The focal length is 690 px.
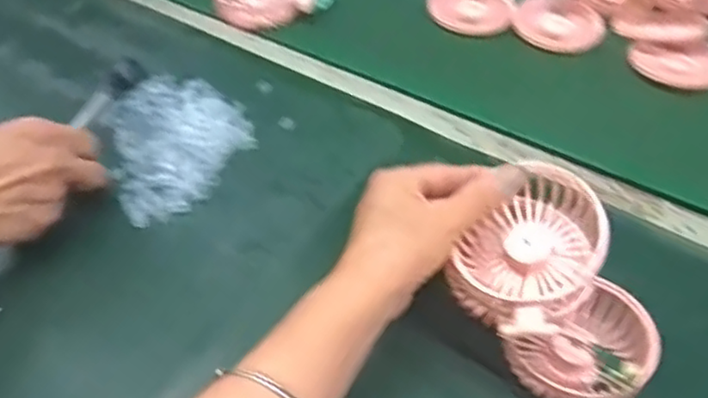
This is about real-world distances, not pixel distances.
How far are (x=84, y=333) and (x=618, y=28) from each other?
1.885 ft

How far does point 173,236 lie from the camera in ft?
1.699

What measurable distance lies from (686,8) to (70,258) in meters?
0.664

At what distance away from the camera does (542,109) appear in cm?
69.9

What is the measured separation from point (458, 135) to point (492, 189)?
202 millimetres

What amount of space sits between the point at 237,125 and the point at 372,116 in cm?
11.9

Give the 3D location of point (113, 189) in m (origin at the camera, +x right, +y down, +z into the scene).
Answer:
(-0.188, -0.007, 0.538)

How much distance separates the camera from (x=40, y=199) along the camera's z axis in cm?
46.7

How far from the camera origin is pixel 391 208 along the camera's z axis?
1.293ft

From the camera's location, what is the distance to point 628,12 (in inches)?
29.15

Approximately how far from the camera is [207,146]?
56.7cm

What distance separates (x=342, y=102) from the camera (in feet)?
2.049

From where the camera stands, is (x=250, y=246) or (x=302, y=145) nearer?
(x=250, y=246)

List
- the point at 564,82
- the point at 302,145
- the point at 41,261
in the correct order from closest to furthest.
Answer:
the point at 41,261 < the point at 302,145 < the point at 564,82

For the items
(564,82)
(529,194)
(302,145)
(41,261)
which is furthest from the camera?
(564,82)

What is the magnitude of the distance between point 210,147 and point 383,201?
22.2cm

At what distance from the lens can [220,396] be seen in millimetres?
326

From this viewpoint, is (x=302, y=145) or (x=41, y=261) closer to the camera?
(x=41, y=261)

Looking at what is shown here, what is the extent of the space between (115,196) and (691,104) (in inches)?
21.01

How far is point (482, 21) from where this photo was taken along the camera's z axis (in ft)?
2.362

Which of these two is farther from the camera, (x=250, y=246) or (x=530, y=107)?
(x=530, y=107)

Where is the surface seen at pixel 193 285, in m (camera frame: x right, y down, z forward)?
(-0.115, 0.062, 0.493)

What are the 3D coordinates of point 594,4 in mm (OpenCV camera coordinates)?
(260, -210, 740)
